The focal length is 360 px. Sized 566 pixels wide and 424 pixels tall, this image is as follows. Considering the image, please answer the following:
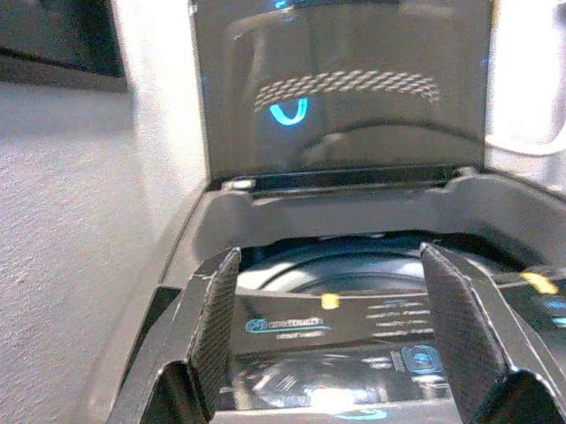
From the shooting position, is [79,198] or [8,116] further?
[79,198]

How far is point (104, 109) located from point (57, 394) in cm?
39.5

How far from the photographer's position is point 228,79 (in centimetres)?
49.5

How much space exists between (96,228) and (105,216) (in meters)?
0.031

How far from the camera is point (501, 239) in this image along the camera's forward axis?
47.3cm

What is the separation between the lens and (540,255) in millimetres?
409

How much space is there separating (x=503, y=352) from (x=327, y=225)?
46.1 cm

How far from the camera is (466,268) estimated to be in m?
0.089

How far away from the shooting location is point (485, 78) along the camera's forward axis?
51.1 centimetres

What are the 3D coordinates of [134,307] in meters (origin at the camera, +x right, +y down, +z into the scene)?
(-0.111, 0.072, 0.259)

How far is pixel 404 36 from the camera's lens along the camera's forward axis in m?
0.490

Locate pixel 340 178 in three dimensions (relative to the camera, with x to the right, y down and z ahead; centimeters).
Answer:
(7.9, -4.5, 52.8)

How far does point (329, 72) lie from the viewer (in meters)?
0.501

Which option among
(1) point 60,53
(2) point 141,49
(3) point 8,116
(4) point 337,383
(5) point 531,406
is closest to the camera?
(5) point 531,406

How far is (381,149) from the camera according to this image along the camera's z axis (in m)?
0.532

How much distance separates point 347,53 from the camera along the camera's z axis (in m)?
0.494

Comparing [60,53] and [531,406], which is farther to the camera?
[60,53]

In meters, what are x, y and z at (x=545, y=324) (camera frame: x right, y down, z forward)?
(0.162, 0.072, 0.223)

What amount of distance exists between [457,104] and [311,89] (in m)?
0.214

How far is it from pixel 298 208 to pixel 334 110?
0.490 feet

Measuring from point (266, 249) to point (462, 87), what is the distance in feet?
1.208

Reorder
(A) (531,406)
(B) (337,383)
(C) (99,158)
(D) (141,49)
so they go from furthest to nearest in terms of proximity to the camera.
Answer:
(D) (141,49), (C) (99,158), (B) (337,383), (A) (531,406)
